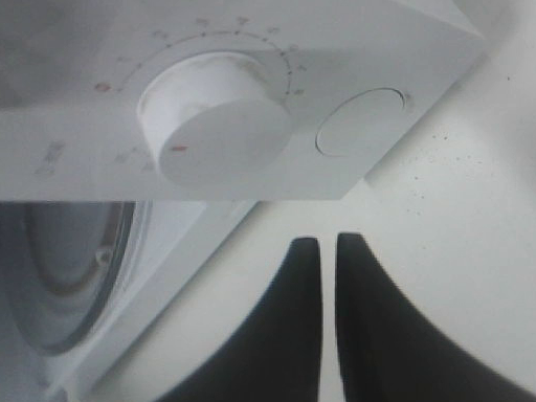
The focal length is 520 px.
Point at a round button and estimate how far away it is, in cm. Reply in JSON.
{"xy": [214, 126], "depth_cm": 12.5}
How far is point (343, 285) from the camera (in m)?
0.094
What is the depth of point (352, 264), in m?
0.101
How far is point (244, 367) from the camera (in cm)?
6.8
